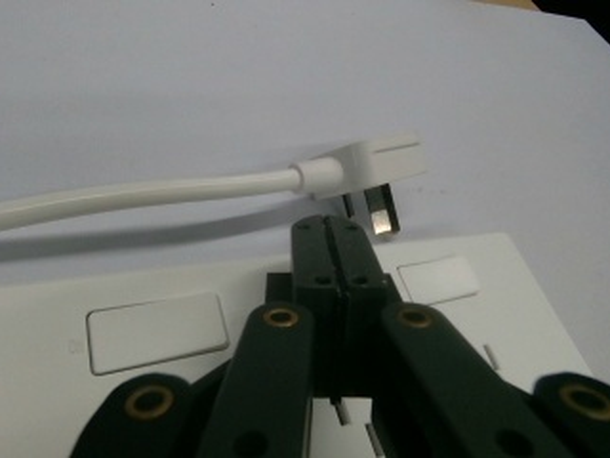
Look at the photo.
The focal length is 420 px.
Operator: Please report the distance between the lens and the white plug near (378, 161). [cm]
Robot: About 14.3 centimeters.
Operator: At what distance from the camera does the spot at pixel (349, 386) appear (cm)?
Robot: About 7.9 centimeters.
Operator: Compute the norm of the vector from the power strip near (162, 331) to the white plug near (378, 161). [cm]
Robot: About 8.9 centimeters.
Operator: The power strip near (162, 331) — depth (cm)?
Robot: About 9.1 centimeters.
Operator: Would you say the spot at pixel (183, 90) is behind the spot at pixel (584, 170), depth-wise, from the camera's view? True or false?
Robot: False.
Operator: Please tell me the depth of the spot at pixel (204, 191) as seen from the camera. [cm]
Robot: About 11.9 centimeters.
